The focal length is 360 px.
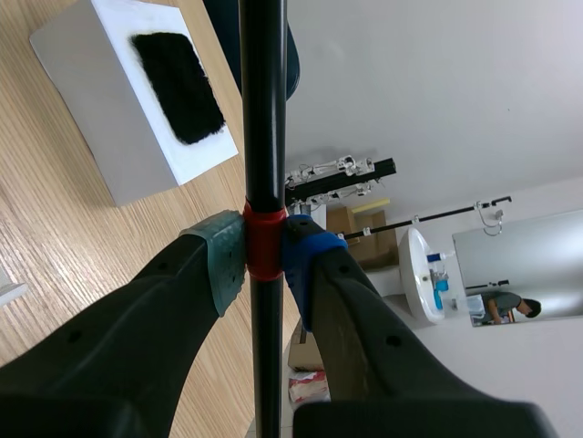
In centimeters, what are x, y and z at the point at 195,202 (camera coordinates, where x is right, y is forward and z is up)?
(-12.4, 43.4, 1.8)

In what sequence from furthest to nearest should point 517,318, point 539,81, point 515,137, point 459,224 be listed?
point 459,224
point 517,318
point 515,137
point 539,81

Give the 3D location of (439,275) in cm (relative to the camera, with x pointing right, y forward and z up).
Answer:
(98.3, 245.0, -40.1)

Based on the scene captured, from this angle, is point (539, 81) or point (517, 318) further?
point (517, 318)

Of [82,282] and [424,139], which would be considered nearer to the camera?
[82,282]

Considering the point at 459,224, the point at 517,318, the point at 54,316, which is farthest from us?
the point at 459,224

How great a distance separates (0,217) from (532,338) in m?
2.66

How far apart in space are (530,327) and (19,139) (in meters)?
2.66

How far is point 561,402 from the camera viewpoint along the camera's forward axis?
6.679ft

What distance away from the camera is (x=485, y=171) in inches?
85.92

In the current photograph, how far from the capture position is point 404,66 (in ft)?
4.92

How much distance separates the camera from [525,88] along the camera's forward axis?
1.60m

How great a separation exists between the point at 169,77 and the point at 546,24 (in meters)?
1.59

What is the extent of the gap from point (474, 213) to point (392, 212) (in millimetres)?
561

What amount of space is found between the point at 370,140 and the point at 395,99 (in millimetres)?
303

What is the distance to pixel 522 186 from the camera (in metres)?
2.34

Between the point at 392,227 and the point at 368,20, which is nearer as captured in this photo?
the point at 368,20

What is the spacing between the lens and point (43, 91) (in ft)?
0.95

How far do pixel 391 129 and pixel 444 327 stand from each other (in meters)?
1.39

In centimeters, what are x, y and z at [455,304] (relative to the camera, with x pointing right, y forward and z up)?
(105.6, 236.7, -58.3)

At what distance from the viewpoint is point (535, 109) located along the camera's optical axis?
1.72 metres

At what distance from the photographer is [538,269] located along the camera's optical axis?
7.411 ft

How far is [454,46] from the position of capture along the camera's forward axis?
141.5 centimetres
